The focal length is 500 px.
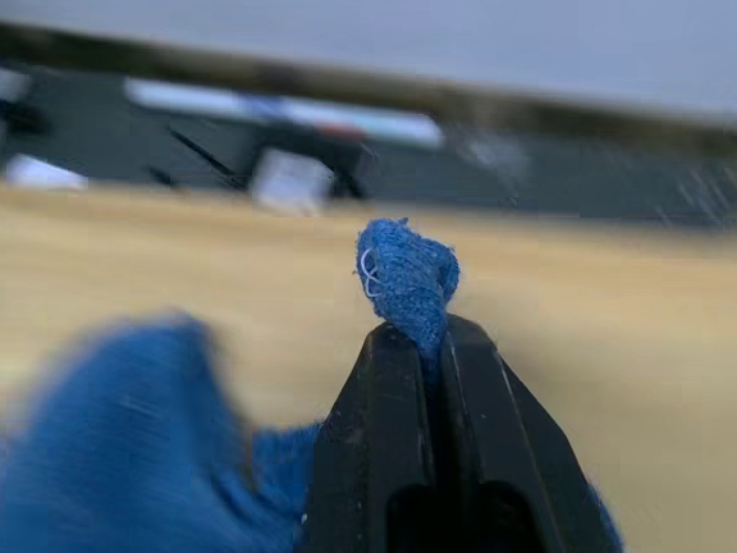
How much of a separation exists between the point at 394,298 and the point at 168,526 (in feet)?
0.192

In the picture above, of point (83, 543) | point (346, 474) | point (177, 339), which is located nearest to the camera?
point (346, 474)

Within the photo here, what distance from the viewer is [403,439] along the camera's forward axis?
2.48 inches

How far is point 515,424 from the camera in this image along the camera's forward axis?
66mm

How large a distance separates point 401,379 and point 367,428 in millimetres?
10

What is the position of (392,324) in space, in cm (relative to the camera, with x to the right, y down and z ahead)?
(0.4, 0.8, 8.8)

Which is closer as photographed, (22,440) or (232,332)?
(22,440)

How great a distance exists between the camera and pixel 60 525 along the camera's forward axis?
91mm

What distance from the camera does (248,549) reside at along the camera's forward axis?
0.085 meters

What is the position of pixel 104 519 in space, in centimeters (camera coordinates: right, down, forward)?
(-4.9, 4.5, 9.2)

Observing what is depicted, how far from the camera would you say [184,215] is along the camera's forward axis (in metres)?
0.150

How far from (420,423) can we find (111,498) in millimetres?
67

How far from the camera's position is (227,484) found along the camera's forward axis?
9.7cm

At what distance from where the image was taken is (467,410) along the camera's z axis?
0.222 feet

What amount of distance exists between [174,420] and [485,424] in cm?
6.9

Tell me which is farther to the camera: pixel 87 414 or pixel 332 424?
pixel 87 414

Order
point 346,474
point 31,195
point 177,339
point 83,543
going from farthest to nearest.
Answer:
point 31,195 → point 177,339 → point 83,543 → point 346,474

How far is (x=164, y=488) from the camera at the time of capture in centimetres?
9.6

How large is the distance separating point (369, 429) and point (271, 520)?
3.8 centimetres

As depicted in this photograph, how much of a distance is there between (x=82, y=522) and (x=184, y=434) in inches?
0.89

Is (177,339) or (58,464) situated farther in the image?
(177,339)

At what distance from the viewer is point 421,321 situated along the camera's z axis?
0.085 metres

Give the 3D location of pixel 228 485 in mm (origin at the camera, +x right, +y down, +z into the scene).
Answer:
(-27, 40, 96)
